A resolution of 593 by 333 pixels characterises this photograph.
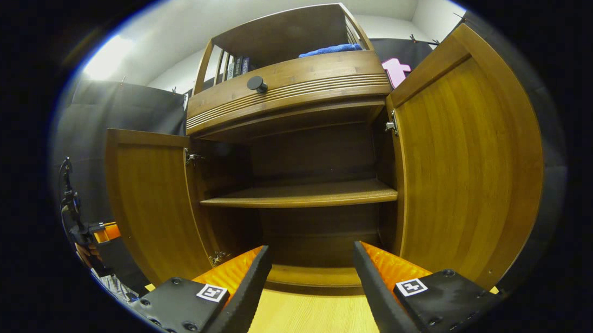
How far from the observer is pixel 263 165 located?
811 millimetres

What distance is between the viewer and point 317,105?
1.162 ft

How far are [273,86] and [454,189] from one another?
0.42 metres

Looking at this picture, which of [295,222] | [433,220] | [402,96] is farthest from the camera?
[295,222]

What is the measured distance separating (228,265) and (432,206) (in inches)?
10.38

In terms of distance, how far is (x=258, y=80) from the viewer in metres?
0.34

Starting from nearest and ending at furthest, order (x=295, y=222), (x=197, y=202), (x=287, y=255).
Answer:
(x=197, y=202) < (x=287, y=255) < (x=295, y=222)

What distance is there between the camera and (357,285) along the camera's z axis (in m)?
0.37

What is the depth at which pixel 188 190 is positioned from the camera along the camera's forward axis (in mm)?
432

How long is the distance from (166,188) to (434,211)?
569mm

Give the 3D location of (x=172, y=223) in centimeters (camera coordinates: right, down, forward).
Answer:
(-33.6, 16.8, 35.4)

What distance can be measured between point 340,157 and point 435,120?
1.891 ft

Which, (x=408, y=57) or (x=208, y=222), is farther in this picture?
(x=408, y=57)

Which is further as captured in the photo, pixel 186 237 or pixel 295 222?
pixel 295 222

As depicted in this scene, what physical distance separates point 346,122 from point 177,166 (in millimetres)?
584

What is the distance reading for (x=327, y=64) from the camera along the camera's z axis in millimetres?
339

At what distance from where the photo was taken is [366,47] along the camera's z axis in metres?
0.34

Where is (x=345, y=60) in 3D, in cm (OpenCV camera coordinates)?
(11.0, -28.5, 32.5)

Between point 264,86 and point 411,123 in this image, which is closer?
point 411,123

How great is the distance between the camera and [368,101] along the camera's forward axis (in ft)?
1.06

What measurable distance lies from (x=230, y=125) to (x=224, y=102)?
0.08 metres

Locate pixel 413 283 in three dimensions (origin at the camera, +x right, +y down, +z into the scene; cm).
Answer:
(6.3, 7.2, 5.6)

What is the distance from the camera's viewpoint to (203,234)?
45.4cm
